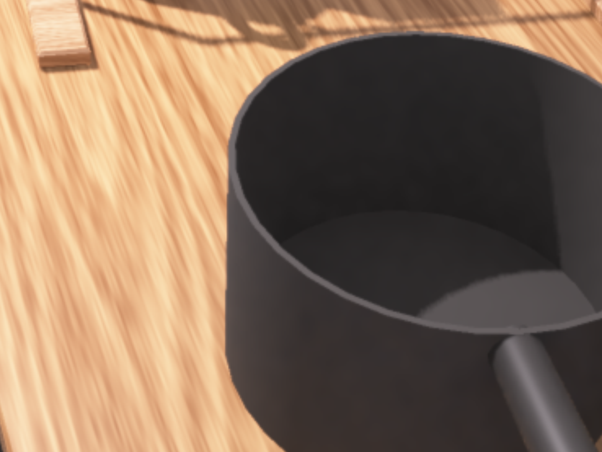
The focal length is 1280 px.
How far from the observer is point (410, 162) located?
26.30 inches

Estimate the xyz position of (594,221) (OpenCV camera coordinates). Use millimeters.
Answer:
(147, -3, 630)

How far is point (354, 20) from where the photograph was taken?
830mm

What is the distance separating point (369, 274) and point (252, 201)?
3.13 inches

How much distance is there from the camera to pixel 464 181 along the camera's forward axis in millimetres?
673

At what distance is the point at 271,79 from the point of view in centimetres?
58.0

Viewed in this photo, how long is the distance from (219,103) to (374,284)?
0.170 metres

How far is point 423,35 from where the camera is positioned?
24.29 inches

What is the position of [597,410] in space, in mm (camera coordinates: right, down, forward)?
(129, 80, 546)

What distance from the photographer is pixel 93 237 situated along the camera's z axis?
2.169ft

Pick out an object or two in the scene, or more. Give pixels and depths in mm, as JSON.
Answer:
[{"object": "pot", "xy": [462, 237], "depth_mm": 678}]

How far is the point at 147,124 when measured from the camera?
73.3cm

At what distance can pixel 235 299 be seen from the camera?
55.6 cm
